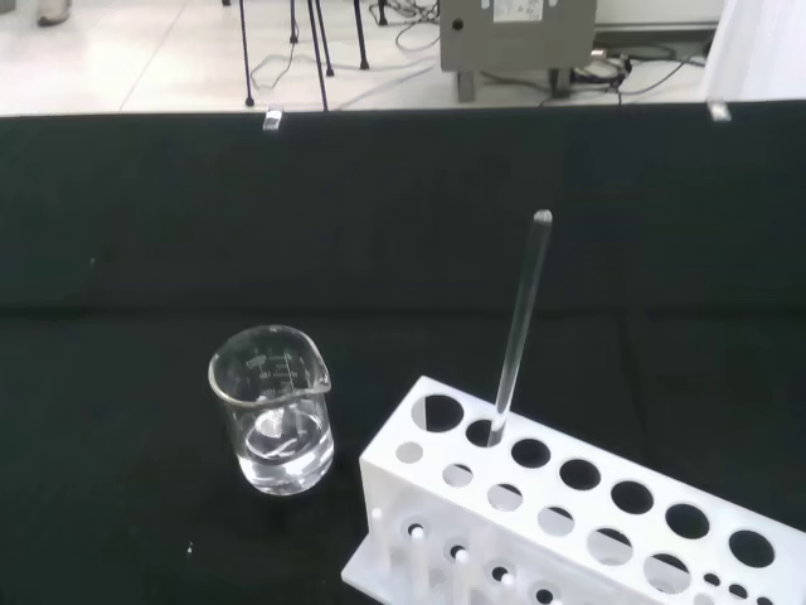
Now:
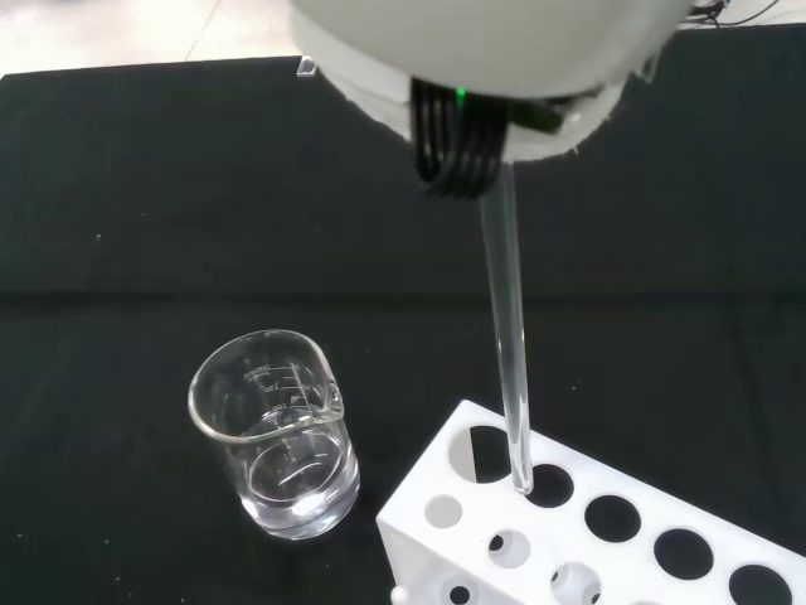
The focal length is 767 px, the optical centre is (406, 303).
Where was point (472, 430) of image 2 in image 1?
[427, 399]
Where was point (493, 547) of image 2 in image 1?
[446, 475]
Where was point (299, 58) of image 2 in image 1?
[264, 114]
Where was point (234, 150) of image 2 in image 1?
[212, 190]
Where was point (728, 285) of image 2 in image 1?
[618, 304]
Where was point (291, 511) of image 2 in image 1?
[284, 469]
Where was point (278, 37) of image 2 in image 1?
[219, 88]
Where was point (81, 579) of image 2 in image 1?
[104, 531]
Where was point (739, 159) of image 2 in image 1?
[628, 208]
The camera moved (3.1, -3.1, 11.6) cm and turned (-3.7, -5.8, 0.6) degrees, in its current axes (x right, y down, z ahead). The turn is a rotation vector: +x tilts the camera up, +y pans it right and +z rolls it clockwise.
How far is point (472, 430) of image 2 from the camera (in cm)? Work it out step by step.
Same point in image 1: (427, 399)
Lens distortion: small
Corrected for the turn = (427, 399) rotated by (3.7, 5.8, -0.6) degrees = (506, 349)
Parallax in y = 349 - 430 = -81 px
Pixels from centre = 349 - 303 = 46 px
Depth = (focal length * move down - pixels from centre * move ahead) / parallax = (767 * (-3.1) - 46 * 11.6) / (-81) = (-2377.7 - 533.6) / (-81) = -2911.3 / (-81) = 35.9 cm
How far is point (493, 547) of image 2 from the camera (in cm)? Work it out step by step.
Same point in image 1: (446, 475)
Lens distortion: small
Corrected for the turn = (446, 475) rotated by (3.7, 5.8, -0.6) degrees = (525, 424)
Parallax in y = 424 - 547 = -123 px
Pixels from centre = 424 - 303 = 121 px
Depth = (focal length * move down - pixels from centre * move ahead) / parallax = (767 * (-3.1) - 121 * 11.6) / (-123) = (-2377.7 - 1403.6) / (-123) = -3781.3 / (-123) = 30.7 cm
